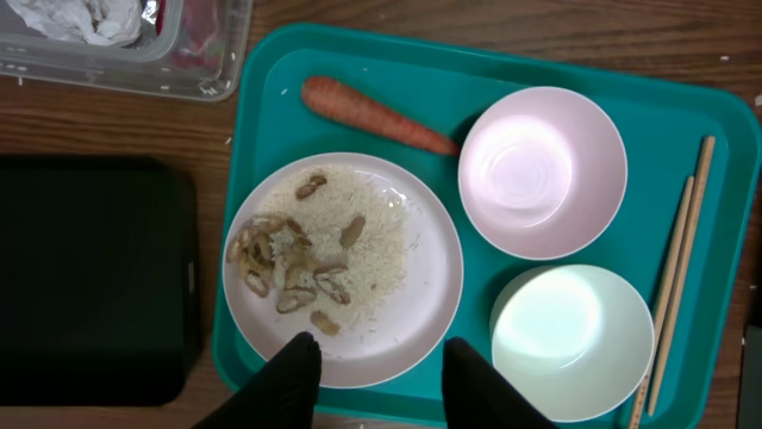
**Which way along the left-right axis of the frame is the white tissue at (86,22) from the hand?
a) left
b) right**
a)

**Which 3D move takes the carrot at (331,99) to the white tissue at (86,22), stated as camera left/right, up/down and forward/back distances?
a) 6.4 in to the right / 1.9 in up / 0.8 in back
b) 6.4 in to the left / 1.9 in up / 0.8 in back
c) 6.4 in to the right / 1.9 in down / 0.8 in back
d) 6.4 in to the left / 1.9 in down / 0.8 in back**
b)

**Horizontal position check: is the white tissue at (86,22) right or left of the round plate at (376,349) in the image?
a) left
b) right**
a)

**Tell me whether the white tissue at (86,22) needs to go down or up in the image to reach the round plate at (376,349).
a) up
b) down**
b)

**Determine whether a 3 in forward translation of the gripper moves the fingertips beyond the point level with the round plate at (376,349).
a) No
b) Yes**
a)

